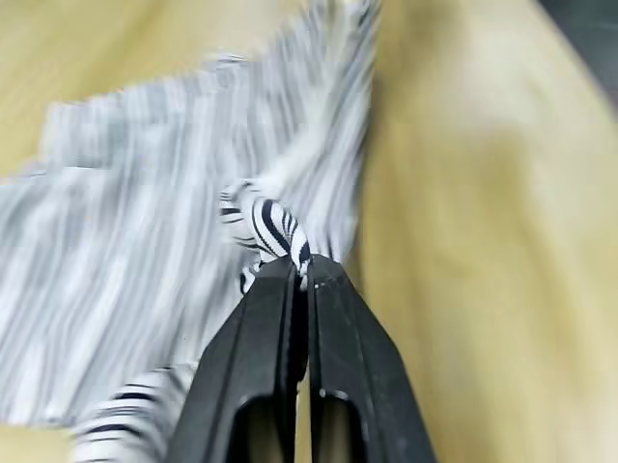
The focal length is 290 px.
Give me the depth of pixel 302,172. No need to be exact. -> ~20 centimetres
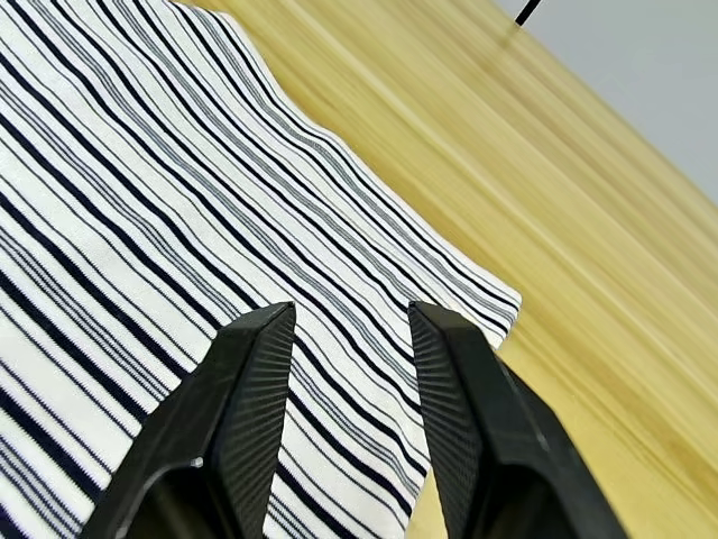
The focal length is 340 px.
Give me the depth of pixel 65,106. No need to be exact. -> ~16 centimetres
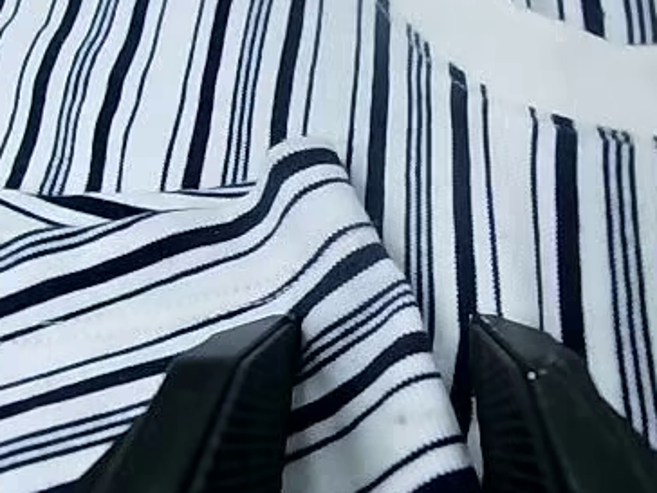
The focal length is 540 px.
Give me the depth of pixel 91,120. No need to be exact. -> ~15 centimetres
